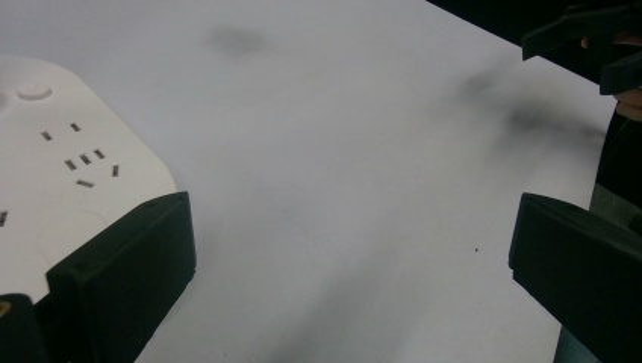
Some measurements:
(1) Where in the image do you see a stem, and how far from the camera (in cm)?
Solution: No stem in this image
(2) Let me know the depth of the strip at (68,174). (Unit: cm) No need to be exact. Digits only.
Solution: 15
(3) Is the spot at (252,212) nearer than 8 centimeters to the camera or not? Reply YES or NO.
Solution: NO
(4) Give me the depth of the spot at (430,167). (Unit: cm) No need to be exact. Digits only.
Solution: 27
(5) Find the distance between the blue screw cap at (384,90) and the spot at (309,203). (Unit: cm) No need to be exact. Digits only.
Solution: No blue screw cap visible
